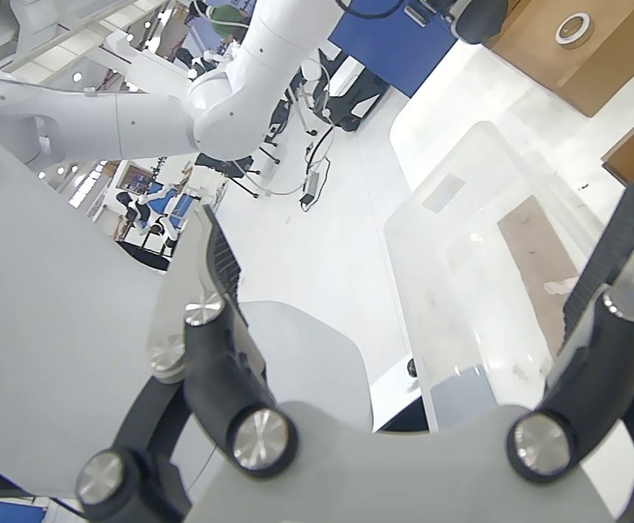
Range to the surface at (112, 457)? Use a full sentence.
The surface at (112, 457) has a depth from the camera of 79 mm.
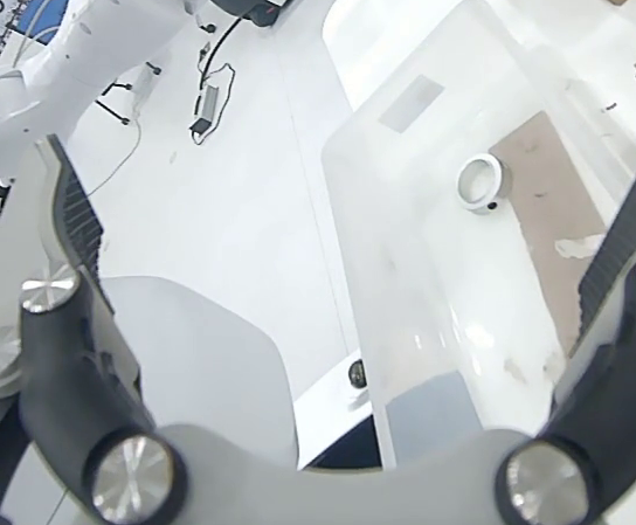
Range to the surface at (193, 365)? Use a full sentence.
The surface at (193, 365) has a depth from the camera of 486 mm.
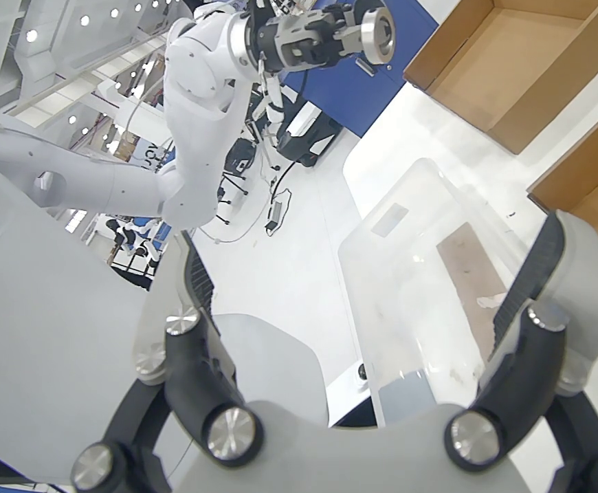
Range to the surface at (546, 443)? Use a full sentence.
The surface at (546, 443) has a depth from the camera of 273 mm.
